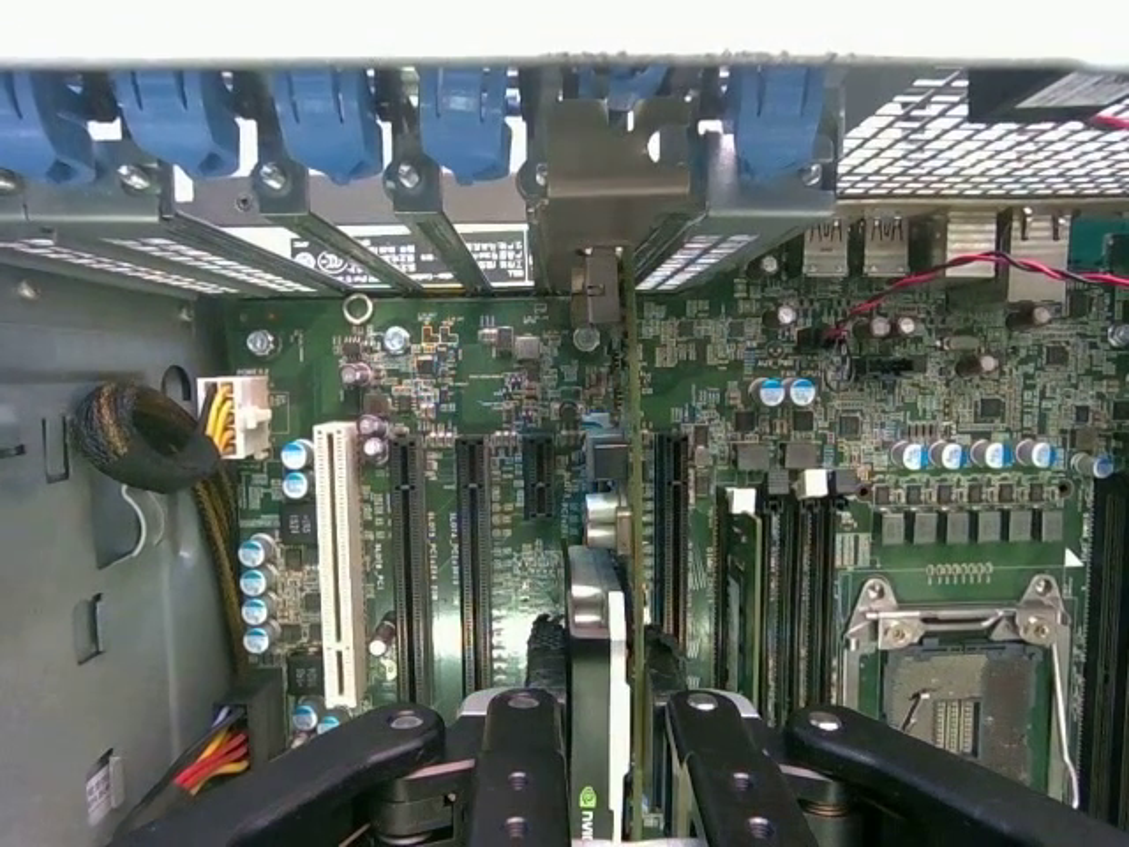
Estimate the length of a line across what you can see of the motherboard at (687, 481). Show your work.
Actual size ≈ 26.6 cm
Edges: (272, 443), (1100, 520)
Size in pixels = √((1100 − 272)² + (520 − 443)²) = 832 px
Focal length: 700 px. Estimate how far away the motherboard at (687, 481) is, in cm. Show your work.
Distance = focal length × actual size ÷ size in pixels = 700 × 26.6 ÷ 832 = 22.4 cm
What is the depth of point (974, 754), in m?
0.228
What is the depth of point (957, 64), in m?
0.066
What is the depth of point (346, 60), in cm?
6.4
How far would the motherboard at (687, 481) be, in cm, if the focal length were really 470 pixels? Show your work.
Distance = focal length × actual size ÷ size in pixels = 470 × 26.6 ÷ 832 = 15.0 cm
